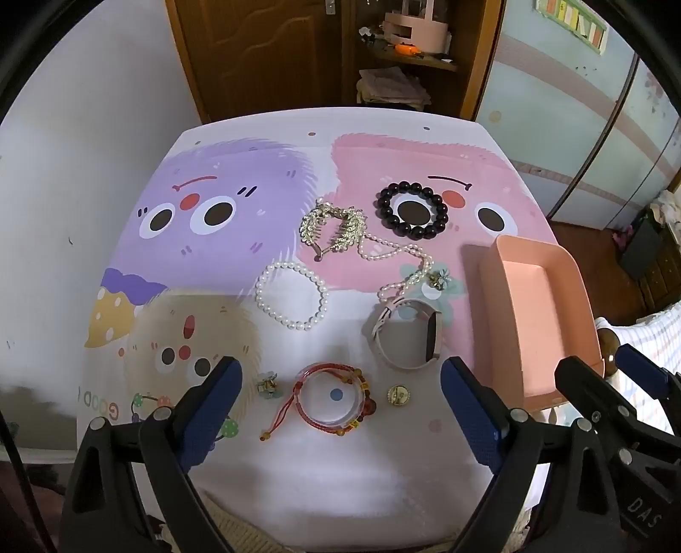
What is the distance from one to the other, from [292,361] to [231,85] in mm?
1520

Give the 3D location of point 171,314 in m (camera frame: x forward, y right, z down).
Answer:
(0.238, -0.178, 0.027)

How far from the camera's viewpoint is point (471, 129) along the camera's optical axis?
1.357 feet

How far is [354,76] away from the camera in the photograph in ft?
3.404

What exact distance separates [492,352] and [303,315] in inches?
7.29

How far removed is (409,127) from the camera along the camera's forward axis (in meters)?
0.398

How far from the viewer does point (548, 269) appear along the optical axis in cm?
25.2

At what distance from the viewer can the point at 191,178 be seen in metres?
0.340

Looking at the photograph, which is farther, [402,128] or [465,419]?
[402,128]

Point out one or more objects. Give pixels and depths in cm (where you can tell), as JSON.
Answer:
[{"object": "pale smartwatch", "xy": [409, 336], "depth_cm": 22.8}, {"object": "dark bead bracelet", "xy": [412, 209]}, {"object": "green ear stud", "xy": [267, 386], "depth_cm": 19.6}, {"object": "pearl bracelet", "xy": [292, 296]}, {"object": "cartoon-printed table cover", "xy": [238, 170], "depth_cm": 33.9}, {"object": "tray", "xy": [536, 306], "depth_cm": 23.5}]

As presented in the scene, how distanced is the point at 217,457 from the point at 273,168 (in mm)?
357

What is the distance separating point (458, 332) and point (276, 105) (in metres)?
1.514

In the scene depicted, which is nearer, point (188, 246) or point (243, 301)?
point (243, 301)

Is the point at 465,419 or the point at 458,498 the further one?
the point at 458,498

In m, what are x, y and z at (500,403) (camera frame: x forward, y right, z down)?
(0.071, 0.056, 0.039)

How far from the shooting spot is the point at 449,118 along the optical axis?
0.431 metres

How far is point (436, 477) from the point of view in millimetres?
168

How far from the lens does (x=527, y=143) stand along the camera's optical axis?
742 millimetres
